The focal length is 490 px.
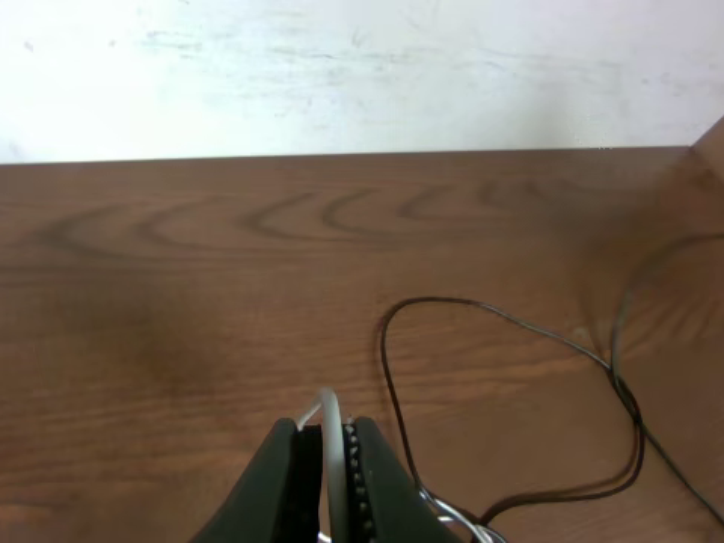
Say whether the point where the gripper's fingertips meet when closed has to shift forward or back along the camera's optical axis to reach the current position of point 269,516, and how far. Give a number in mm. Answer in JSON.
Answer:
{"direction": "back", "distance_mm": 35}

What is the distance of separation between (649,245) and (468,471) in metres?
0.492

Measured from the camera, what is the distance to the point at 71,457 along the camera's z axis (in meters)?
0.353

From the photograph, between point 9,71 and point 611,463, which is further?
point 611,463

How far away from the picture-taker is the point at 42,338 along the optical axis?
395mm

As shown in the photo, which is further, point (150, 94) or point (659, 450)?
point (659, 450)

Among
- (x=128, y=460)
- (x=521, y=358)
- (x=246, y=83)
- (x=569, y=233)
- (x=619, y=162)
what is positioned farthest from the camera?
(x=619, y=162)

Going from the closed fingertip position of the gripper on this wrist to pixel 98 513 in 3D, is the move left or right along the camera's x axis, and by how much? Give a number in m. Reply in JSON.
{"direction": "left", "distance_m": 0.183}

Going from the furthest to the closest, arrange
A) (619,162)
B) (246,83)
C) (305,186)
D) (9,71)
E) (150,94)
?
1. (619,162)
2. (305,186)
3. (246,83)
4. (150,94)
5. (9,71)

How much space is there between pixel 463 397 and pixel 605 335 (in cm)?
22.8

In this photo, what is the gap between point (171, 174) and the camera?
21.30 inches

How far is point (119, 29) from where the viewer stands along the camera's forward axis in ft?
1.376

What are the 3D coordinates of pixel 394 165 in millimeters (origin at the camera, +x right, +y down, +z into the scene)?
(43, -145, 673)

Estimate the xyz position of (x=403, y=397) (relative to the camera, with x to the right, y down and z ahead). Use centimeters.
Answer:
(3.9, 12.1, 47.5)

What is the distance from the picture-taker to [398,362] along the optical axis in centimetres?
49.6

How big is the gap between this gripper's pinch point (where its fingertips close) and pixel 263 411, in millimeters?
348

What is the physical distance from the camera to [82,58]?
42.7 centimetres

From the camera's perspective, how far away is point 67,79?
436 millimetres

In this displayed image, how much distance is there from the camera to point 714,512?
514mm

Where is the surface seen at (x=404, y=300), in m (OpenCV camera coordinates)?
(0.046, 0.032, 0.543)

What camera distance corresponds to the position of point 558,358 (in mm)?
566

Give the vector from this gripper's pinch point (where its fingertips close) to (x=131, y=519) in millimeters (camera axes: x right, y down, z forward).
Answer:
(-160, 148, 250)

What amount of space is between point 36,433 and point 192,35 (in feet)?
1.213

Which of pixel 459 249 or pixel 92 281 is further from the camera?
pixel 459 249

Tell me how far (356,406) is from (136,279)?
24.1 cm

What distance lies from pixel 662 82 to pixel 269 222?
653 mm

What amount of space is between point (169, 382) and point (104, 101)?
287 mm
